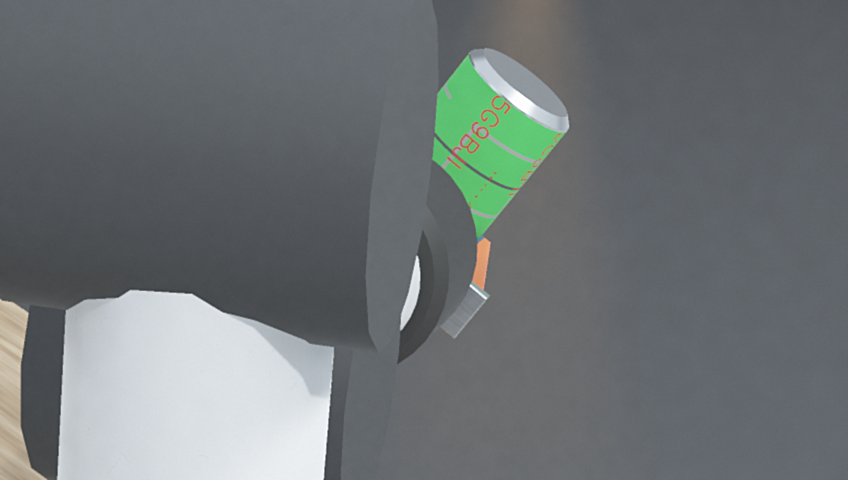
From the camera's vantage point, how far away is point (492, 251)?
270.4 cm

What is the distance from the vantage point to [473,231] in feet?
2.74

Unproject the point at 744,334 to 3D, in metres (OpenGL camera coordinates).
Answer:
(0.382, -0.113, -2.574)

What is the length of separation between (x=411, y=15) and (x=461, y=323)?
345 mm

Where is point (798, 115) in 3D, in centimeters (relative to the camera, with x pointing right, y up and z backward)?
(52.0, 17.3, -300.1)

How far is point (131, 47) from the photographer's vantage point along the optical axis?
510 millimetres

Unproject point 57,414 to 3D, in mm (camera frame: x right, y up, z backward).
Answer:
(-109, -52, -644)

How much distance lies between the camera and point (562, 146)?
2916 millimetres

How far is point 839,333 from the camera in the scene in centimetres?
258.1

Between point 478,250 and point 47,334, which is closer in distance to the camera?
point 47,334

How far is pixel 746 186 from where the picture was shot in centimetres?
284.5

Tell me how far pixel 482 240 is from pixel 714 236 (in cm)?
184.8

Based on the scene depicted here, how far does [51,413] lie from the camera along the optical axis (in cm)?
64.4

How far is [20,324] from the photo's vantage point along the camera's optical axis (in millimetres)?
1090

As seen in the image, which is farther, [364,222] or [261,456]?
[261,456]

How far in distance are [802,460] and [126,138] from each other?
195.9cm

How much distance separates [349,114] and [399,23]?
0.094 ft

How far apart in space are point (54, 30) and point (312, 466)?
130 mm

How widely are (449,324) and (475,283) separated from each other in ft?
0.09

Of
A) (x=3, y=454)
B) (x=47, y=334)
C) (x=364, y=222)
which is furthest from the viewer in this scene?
(x=3, y=454)

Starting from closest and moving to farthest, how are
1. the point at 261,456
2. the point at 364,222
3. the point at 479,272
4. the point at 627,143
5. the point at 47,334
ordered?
the point at 364,222 < the point at 261,456 < the point at 47,334 < the point at 479,272 < the point at 627,143

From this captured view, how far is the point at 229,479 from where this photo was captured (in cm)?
53.6
